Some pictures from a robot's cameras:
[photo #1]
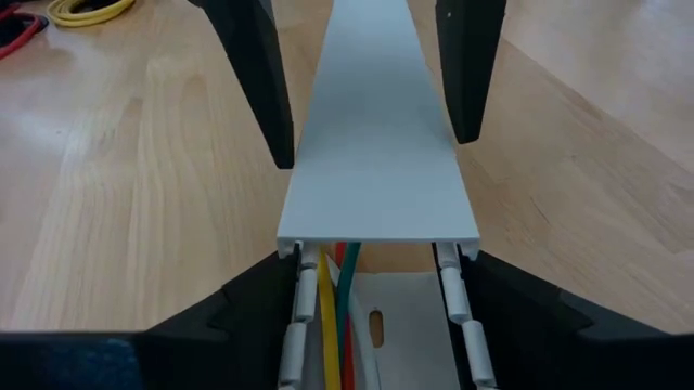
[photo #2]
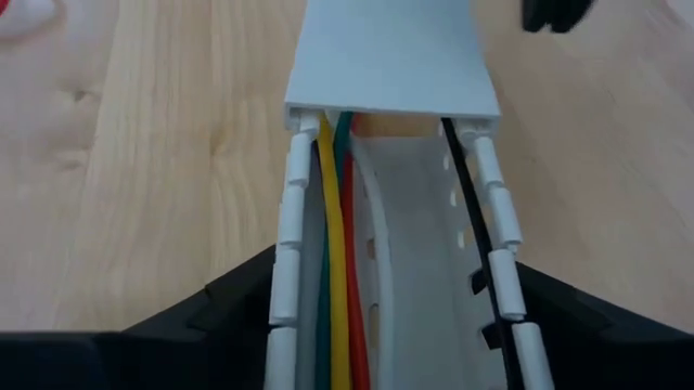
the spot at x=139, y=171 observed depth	124 mm
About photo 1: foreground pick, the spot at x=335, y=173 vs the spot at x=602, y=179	the spot at x=335, y=173
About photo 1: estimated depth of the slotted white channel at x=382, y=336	125 mm
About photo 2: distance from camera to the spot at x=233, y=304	67 mm
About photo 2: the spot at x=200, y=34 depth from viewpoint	162 mm
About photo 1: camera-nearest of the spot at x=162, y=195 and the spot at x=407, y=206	the spot at x=407, y=206
